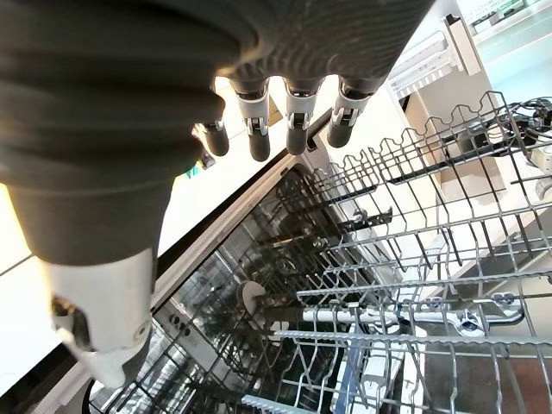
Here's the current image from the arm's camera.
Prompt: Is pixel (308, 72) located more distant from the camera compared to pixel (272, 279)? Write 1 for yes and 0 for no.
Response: 0

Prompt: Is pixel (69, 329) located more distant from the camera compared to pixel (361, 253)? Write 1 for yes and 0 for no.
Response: 0

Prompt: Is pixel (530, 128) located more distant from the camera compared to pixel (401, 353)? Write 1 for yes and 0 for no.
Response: 1

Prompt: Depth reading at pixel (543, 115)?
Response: Approx. 671 mm.

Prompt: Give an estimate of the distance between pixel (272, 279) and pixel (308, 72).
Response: Approx. 448 mm.

